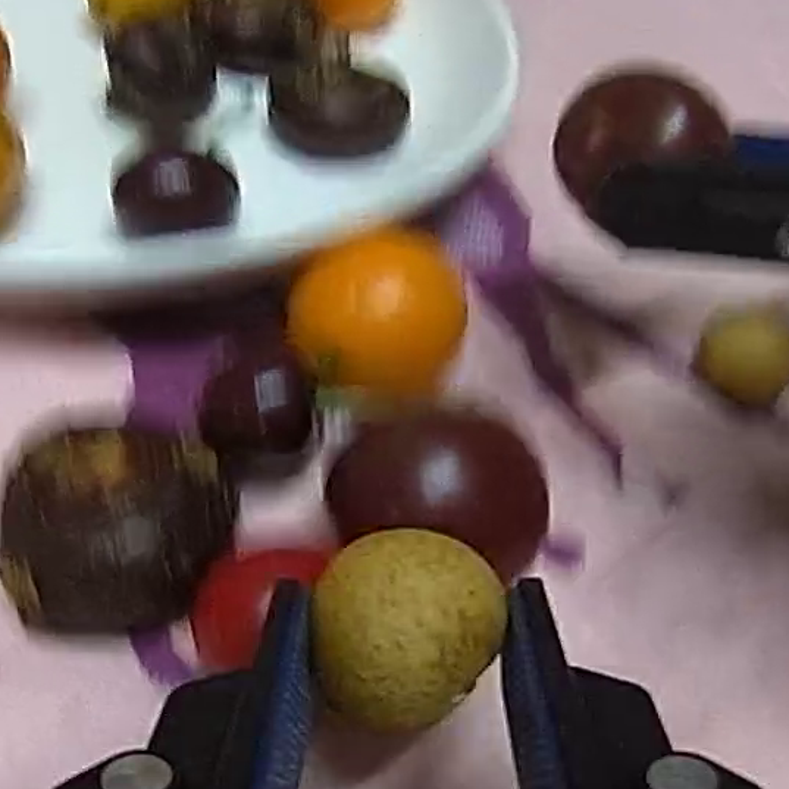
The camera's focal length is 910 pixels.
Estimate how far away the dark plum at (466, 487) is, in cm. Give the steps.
Actual size: about 4.0 cm
Edge pixels: (334, 458), (549, 506)
Size in pixels = sqrt((549 - 334)^2 + (506 - 458)^2) = 220 px
Distance = focal length * actual size / size in pixels = 910 * 4.0 / 220 = 16.5 cm
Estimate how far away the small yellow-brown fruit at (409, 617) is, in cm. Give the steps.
Actual size: about 2.7 cm
Edge pixels: (409, 528), (409, 735)
Size in pixels = 735 - 528 = 207 px
Distance = focal length * actual size / size in pixels = 910 * 2.7 / 207 = 11.9 cm
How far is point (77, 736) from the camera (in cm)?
13.8
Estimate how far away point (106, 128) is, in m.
0.23
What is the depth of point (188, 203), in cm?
19.0
